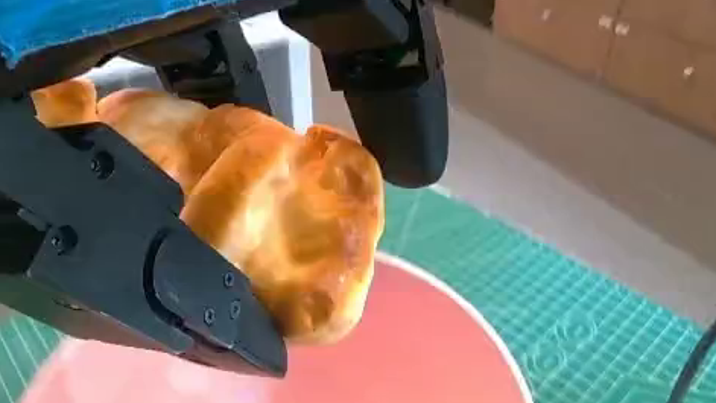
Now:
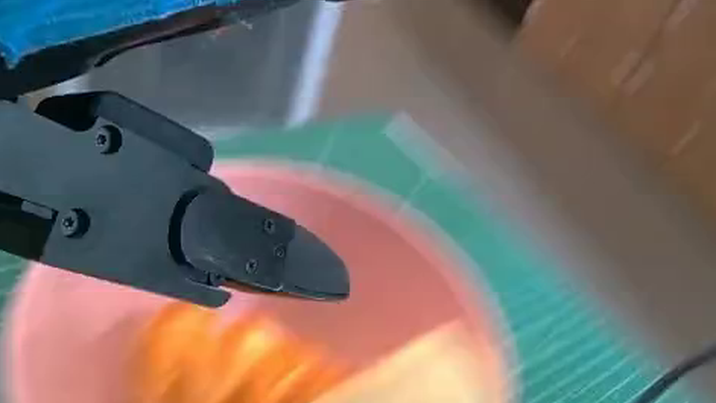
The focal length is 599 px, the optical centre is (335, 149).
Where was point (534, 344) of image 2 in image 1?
[574, 333]
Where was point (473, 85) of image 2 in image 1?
[467, 80]
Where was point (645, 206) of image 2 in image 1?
[673, 142]
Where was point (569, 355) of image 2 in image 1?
[611, 332]
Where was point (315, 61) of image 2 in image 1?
[303, 108]
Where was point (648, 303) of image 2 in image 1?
[708, 238]
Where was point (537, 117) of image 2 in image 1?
[538, 91]
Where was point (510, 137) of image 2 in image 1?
[518, 119]
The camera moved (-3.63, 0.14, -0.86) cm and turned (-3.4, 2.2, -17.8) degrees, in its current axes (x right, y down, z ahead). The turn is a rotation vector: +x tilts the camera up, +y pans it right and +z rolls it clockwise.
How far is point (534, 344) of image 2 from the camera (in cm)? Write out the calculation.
In image 1: (574, 333)
Lens distortion: small
With the camera's turn undone = (574, 333) rotated by (3.4, -2.2, 17.8) degrees = (484, 352)
Shift in x = 484 − 534 = -50 px
Pixels from centre = 484 − 335 = 149 px
Depth = (focal length × move right − pixels from centre × move ahead) ÷ shift = (599 × (-3.63) − 149 × (-0.86)) ÷ (-50) = (-2174.37 − (-128.14)) ÷ (-50) = -2046.23 ÷ (-50) = 40.9 cm
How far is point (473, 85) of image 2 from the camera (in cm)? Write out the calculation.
In image 1: (467, 80)
Lens distortion: small
With the camera's turn undone = (467, 80) rotated by (3.4, -2.2, 17.8) degrees = (464, 85)
Shift in x = 464 − 473 = -9 px, too small to triangulate
Depth ≈ 246.6 cm
